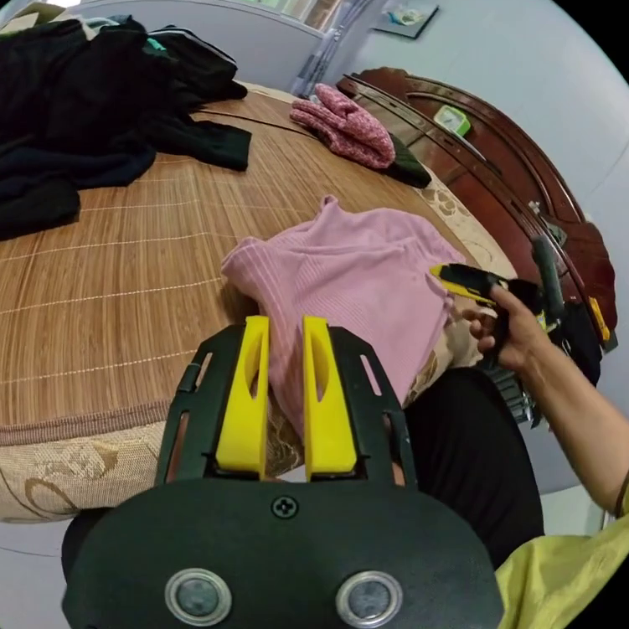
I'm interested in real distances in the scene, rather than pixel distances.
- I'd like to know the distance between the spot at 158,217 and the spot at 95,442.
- Looks like 12.8 inches.
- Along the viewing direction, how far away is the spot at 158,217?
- 11.9 inches, roughly.
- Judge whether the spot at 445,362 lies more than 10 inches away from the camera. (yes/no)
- yes
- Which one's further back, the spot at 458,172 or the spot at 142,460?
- The spot at 458,172 is the farther one.
